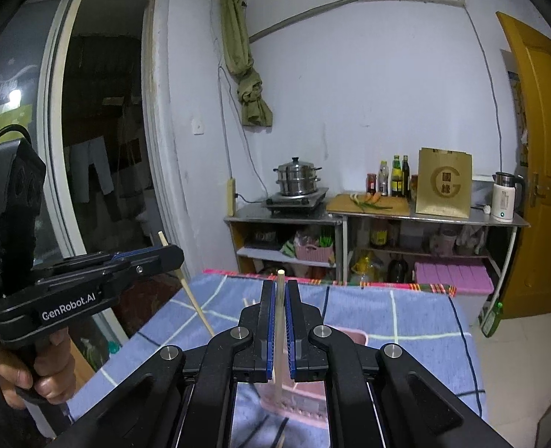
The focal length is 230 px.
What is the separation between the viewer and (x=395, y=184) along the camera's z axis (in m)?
1.305

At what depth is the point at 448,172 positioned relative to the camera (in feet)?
2.624

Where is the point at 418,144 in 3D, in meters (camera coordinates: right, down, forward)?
(0.917, -0.517, 1.186)

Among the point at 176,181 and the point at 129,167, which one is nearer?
the point at 176,181

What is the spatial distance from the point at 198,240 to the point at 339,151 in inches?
42.48

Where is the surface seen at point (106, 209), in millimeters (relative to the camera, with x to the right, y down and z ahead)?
(-2525, -239, 2703)

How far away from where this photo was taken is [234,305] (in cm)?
55.9

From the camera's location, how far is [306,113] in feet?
4.823

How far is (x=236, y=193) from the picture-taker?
58.24 inches

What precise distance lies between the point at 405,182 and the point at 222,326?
133.2 cm

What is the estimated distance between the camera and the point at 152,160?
115.7cm

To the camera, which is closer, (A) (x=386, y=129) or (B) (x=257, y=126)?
(A) (x=386, y=129)

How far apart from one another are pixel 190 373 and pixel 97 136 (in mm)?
2994

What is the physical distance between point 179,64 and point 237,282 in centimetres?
121.6

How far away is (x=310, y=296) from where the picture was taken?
549mm

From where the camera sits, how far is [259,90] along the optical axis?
1.446 meters

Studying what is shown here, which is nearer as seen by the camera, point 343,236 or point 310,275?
point 343,236

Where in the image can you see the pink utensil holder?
(359, 338)
